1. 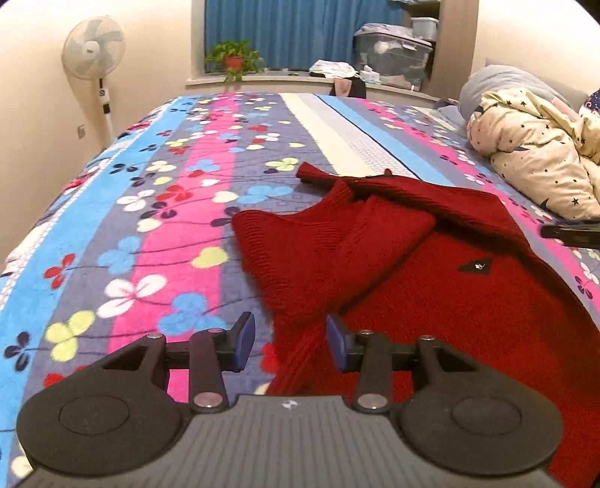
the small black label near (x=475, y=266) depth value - 32.8 centimetres.
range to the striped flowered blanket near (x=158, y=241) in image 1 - 34.9 centimetres.
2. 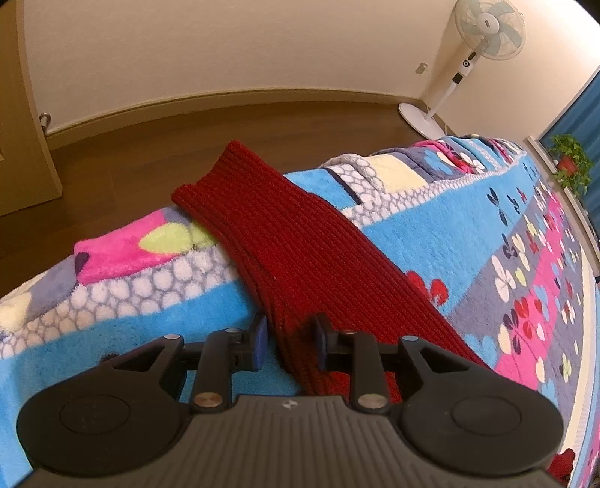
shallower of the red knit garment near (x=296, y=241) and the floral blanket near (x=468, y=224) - The red knit garment.
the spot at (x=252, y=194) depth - 19.8 centimetres.
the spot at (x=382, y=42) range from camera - 105.3 centimetres.
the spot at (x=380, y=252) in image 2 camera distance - 20.4 centimetres.
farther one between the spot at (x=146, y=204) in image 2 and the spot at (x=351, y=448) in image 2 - The spot at (x=146, y=204) in image 2.
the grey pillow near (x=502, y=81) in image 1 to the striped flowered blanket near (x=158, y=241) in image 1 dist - 124.6 centimetres.
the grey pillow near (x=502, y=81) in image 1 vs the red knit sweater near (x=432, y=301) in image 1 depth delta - 41.6 centimetres.
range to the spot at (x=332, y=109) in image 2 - 125.0 centimetres.
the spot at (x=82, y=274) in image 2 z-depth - 13.8 centimetres.
